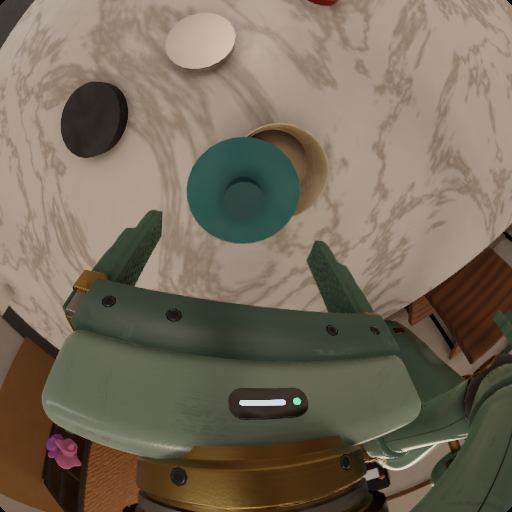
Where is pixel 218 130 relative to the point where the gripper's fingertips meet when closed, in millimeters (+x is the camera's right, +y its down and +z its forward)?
(-32, -133, 69)

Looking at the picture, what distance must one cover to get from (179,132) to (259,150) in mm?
115

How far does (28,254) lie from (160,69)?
1.473 ft

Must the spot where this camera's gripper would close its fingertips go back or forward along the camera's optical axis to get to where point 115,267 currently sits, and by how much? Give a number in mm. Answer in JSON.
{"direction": "back", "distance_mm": 71}

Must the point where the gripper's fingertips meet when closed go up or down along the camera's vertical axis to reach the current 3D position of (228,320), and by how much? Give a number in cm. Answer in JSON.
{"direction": "down", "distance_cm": 3.2}

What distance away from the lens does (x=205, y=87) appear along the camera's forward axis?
7.42 inches

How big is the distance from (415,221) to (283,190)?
27.9 cm

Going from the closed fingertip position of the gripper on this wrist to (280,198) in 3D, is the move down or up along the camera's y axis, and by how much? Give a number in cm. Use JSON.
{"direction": "up", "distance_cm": 4.3}

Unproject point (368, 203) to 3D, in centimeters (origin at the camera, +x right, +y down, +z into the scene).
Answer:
(16.8, -7.8, 28.6)

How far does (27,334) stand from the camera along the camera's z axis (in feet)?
5.615

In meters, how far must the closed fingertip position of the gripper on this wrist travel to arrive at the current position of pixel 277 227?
0.080

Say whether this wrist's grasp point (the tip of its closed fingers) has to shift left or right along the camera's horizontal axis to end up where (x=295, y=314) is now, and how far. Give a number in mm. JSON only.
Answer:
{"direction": "right", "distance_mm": 25}

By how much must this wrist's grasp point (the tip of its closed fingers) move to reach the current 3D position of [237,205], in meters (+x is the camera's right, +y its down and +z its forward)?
(-0.004, -0.031, 0.034)

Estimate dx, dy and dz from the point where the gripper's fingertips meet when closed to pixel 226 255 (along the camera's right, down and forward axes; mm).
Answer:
(-32, 13, 169)

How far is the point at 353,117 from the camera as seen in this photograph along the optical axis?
0.707ft

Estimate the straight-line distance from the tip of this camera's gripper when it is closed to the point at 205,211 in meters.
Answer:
0.073

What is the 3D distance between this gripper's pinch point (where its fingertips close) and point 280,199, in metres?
0.077

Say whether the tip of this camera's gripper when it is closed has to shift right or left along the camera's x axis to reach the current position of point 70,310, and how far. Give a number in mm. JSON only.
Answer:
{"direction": "left", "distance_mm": 52}

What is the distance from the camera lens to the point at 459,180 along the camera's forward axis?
0.261m

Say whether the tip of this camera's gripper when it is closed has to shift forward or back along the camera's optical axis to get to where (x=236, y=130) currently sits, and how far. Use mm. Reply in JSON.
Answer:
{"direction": "forward", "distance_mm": 71}
